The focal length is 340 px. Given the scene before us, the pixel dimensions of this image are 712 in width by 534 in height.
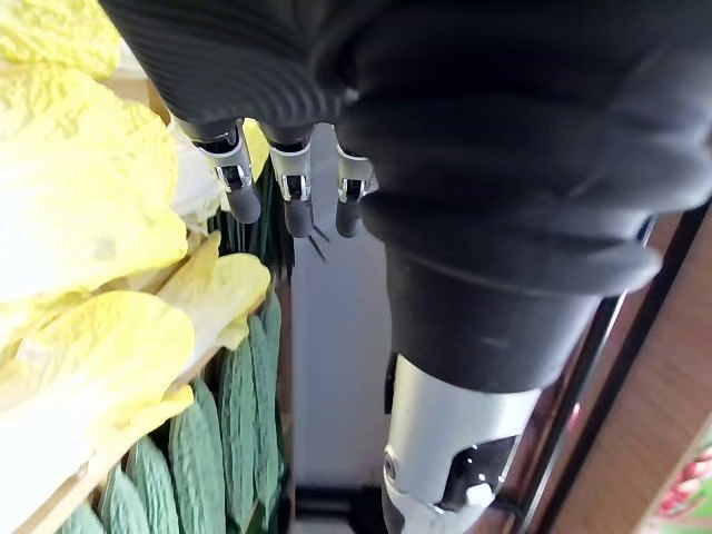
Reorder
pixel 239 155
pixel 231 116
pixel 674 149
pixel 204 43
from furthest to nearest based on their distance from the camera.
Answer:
pixel 239 155, pixel 231 116, pixel 204 43, pixel 674 149

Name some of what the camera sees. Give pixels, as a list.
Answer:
- yellow leaves [89, 224]

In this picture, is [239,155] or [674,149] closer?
[674,149]

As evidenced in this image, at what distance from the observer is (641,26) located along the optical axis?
0.035 metres

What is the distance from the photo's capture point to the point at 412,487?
69 mm

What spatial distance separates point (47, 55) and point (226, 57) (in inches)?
7.09

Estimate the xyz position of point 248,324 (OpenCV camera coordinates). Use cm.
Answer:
(-18.1, 7.5, 52.7)

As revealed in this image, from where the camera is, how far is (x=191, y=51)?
2.61 inches

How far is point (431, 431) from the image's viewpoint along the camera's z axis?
2.50 inches

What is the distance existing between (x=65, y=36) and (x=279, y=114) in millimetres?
179

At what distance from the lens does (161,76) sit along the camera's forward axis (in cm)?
7.5

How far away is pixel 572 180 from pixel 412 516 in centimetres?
7.2

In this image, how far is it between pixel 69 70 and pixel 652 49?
250mm

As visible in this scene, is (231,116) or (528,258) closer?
(528,258)

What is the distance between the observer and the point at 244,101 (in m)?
0.080

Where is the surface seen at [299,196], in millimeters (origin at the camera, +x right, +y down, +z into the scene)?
(-34, -44, 179)

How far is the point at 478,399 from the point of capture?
58mm

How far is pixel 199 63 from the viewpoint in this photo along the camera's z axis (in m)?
0.070
